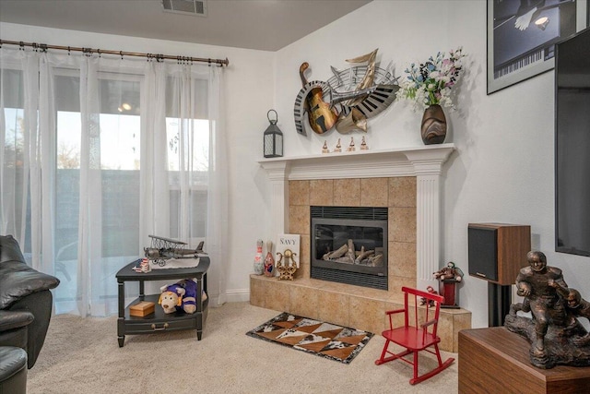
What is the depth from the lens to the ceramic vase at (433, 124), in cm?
238.3
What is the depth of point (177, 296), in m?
2.64
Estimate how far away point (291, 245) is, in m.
3.36
